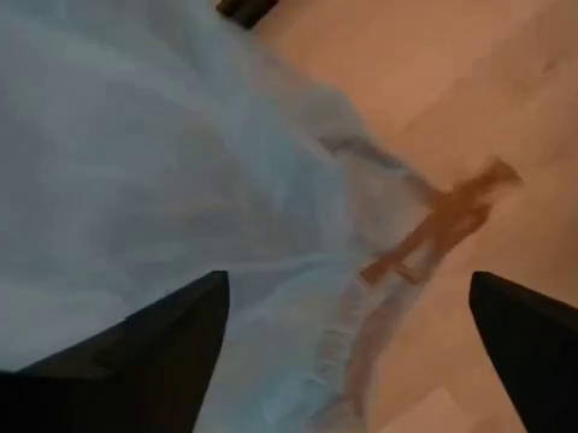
- the bag near [113, 168] camera depth: 284mm
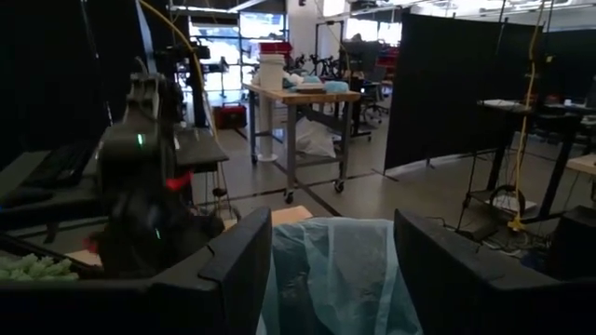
- the bag near [336, 270] camera depth: 328mm
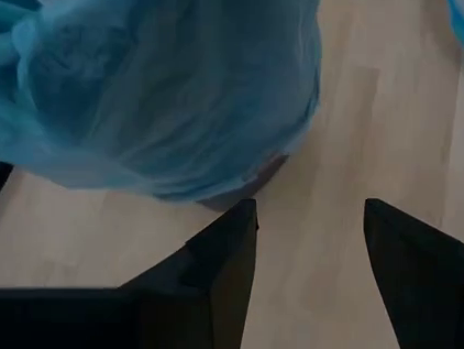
- the sky-blue bag near [136, 74] camera depth: 121mm
